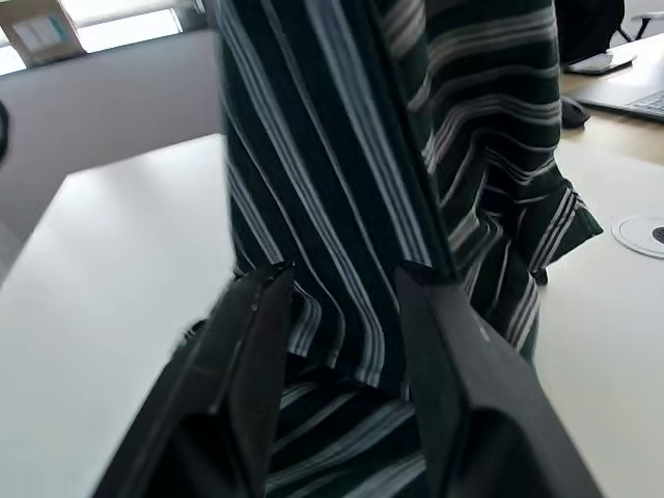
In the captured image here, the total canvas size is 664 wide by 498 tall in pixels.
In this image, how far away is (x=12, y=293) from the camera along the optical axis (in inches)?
15.50

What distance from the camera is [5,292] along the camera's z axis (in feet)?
1.314

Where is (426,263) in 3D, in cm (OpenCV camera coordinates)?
(3.3, 0.0, 11.3)

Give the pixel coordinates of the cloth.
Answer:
(342, 209)

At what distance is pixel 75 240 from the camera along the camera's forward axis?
47.7 cm

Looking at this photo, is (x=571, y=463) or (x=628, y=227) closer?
(x=571, y=463)

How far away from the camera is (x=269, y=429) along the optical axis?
0.071m

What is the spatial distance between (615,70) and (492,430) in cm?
93.2

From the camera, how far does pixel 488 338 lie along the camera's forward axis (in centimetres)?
6.3

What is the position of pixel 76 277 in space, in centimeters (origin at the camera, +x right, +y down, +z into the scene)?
(-32.2, 2.0, 39.2)

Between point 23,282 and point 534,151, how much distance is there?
1.877 ft

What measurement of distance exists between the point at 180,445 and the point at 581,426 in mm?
209

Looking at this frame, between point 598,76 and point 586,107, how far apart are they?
20.7 cm

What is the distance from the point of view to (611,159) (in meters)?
0.373

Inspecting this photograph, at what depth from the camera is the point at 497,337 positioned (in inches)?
2.50

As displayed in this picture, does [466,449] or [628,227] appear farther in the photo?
[628,227]

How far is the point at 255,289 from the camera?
74mm
